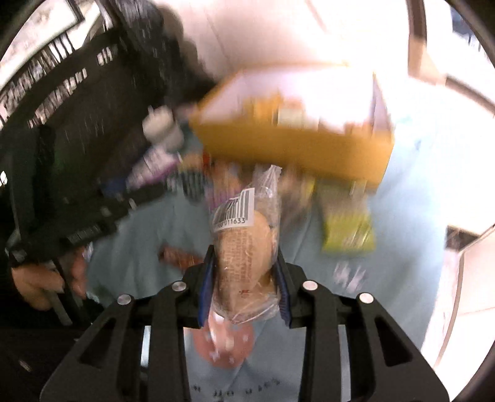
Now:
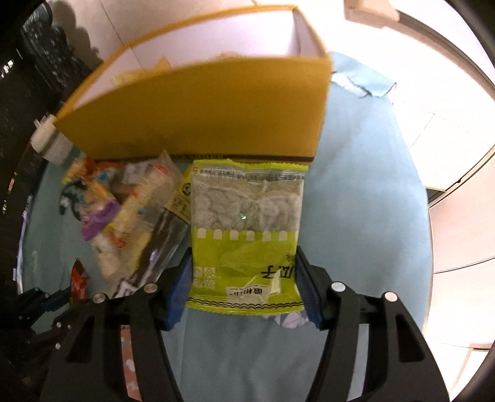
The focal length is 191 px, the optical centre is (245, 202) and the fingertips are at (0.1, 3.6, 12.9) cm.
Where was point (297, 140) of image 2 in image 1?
[367, 177]
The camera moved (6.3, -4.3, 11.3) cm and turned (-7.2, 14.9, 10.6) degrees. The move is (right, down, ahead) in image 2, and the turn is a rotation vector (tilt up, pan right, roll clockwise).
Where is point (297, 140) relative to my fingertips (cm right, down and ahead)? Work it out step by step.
In image 1: (367, 177)
Lens distortion: too large to triangulate
Estimated depth: about 14.9 cm
Right of the camera: about 4.4 cm
Down from the camera: about -5.2 cm
From the fingertips = (right, down, depth) - fingertips = (4.4, -5.2, 14.9) - (0.1, 3.6, 12.9) = (4.3, -8.8, 2.0) cm
Between the fingers? no
